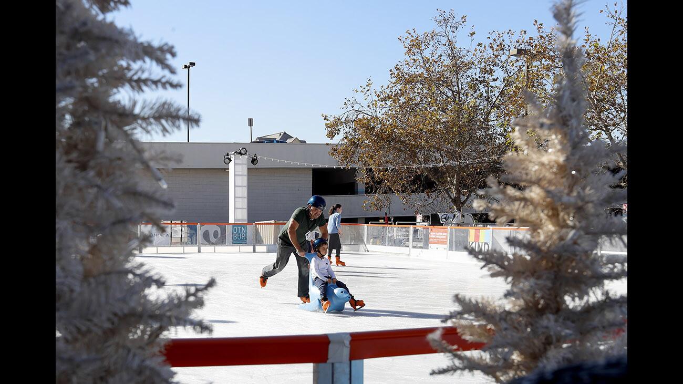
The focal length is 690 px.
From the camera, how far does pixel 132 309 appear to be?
1312 mm

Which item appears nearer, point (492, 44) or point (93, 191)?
point (93, 191)

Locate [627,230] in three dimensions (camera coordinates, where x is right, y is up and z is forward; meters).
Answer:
(0.58, -0.08, 1.40)

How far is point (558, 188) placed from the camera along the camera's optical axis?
1727 mm

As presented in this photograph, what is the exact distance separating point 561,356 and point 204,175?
47367 millimetres

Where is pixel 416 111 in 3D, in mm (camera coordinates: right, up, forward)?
(3880, 4166, 36000)

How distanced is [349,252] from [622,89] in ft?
38.9

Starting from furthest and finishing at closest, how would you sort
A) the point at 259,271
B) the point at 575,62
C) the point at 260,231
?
the point at 260,231
the point at 259,271
the point at 575,62

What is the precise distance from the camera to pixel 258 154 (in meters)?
48.4

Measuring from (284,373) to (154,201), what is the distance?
6.38 feet

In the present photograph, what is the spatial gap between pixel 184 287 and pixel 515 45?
3509 cm

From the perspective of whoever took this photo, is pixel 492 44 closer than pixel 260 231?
No

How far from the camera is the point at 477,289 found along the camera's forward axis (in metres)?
13.0

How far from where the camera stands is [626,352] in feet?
4.67

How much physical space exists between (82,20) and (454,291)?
480 inches

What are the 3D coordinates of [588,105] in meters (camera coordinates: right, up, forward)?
(0.63, 0.22, 1.78)

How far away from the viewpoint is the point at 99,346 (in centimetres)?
131

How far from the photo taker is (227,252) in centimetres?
2775

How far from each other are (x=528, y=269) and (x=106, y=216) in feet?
3.41

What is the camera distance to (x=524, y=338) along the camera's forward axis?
69.9 inches

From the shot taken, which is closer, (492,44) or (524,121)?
(524,121)

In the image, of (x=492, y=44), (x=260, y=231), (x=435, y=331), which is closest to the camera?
(x=435, y=331)

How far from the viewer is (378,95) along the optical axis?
37.1 metres
